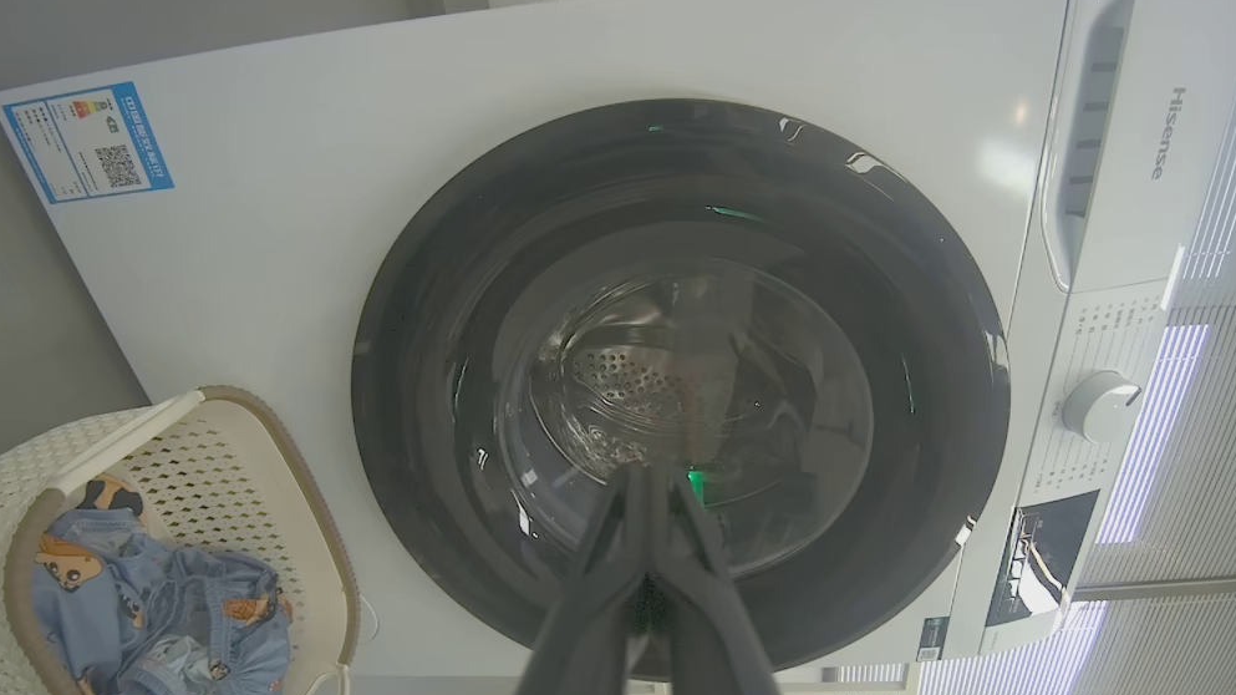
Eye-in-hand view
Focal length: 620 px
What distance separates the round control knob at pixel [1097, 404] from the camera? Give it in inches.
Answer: 16.8 inches
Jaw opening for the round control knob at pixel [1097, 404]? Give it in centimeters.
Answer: 4.6 centimeters
